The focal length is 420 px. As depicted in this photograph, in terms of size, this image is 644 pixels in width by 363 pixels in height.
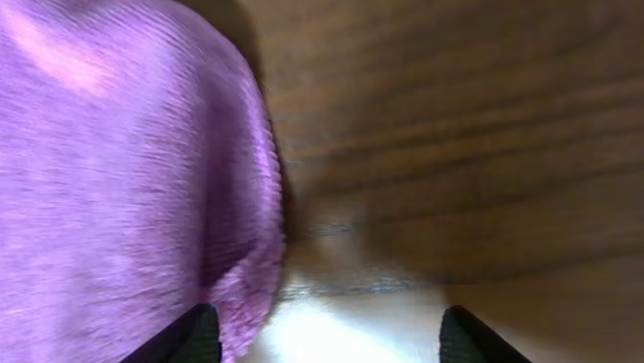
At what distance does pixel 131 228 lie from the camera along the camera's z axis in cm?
11.4

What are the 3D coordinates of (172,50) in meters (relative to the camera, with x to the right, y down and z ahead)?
(-0.038, -0.034, 0.108)

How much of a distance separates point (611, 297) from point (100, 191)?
0.14 m

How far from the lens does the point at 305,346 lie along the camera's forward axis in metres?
0.12

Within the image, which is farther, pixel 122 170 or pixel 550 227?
pixel 122 170

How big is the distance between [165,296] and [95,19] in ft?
0.26

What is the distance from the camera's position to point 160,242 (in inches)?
4.31

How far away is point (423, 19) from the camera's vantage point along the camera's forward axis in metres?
0.10

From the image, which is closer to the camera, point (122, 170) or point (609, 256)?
point (609, 256)

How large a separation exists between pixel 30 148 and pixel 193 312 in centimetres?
8.6

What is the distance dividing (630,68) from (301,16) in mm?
77

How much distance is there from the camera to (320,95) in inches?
4.29

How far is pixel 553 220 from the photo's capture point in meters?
0.10

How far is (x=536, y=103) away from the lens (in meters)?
0.09

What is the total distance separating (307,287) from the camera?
4.52 inches

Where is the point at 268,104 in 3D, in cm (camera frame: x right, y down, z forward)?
(-1.5, -2.1, 11.4)

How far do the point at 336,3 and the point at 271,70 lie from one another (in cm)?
2.4

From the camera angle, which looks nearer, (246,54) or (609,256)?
(609,256)

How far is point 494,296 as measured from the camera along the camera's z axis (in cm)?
10.1

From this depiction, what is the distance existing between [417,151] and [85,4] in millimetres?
102

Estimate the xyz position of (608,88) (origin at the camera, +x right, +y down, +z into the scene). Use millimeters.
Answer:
(63, -20, 90)
